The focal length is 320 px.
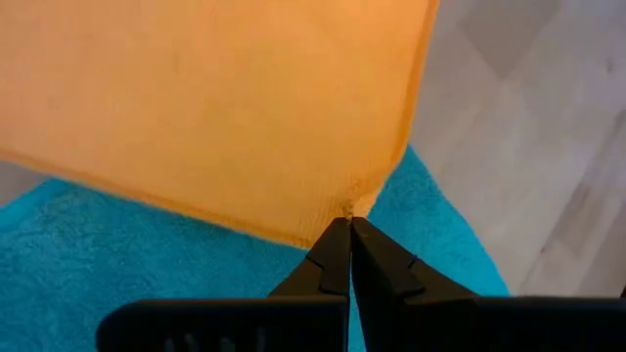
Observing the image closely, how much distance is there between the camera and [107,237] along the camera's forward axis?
4.61 inches

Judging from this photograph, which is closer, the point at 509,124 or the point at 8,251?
the point at 8,251

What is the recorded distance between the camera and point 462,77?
180 millimetres

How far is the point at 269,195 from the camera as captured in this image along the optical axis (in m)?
0.137

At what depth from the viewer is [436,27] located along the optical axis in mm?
174

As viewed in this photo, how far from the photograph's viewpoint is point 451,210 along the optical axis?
17.1 centimetres

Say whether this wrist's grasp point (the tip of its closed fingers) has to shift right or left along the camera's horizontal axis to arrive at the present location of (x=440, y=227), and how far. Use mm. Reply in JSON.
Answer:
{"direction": "right", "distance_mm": 56}

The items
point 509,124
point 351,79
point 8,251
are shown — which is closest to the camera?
point 8,251

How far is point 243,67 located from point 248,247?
0.252ft

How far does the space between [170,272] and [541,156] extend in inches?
8.73

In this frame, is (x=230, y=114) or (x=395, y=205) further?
(x=395, y=205)

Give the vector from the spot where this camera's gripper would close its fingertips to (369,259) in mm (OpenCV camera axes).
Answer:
(2, 0, -35)

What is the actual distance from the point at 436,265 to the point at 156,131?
0.149 m

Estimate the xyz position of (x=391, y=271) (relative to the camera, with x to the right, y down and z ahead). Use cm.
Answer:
(1.6, 1.9, 6.7)

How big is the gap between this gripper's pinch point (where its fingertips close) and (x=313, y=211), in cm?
3.6

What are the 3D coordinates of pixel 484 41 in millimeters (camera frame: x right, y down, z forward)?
(100, -81, 185)

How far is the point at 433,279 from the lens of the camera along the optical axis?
0.211 ft

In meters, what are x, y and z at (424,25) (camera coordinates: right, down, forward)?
(0.057, -0.081, 0.167)

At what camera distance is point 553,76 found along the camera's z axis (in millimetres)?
205

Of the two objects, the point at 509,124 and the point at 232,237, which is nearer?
the point at 232,237

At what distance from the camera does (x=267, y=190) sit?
13.7 centimetres

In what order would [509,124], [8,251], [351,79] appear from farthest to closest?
[509,124] > [351,79] > [8,251]

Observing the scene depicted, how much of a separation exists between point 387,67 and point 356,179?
5.9cm

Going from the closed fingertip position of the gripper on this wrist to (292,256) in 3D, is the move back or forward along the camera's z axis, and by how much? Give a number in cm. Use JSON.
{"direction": "forward", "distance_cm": 3.2}

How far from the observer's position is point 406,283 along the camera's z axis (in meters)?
0.062

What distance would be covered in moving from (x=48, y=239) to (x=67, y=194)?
1.7cm
